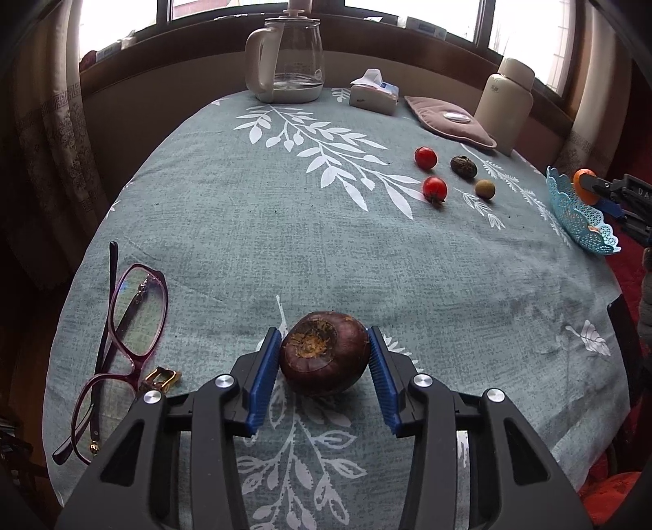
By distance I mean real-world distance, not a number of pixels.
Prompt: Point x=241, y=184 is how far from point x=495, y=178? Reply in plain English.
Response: Somewhere around 367 millimeters.

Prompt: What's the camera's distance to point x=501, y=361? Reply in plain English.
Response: The depth is 135 millimeters.

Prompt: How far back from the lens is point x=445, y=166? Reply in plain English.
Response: It's 300 millimeters away.

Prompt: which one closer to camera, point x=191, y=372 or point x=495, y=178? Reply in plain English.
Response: Point x=191, y=372 is closer to the camera.

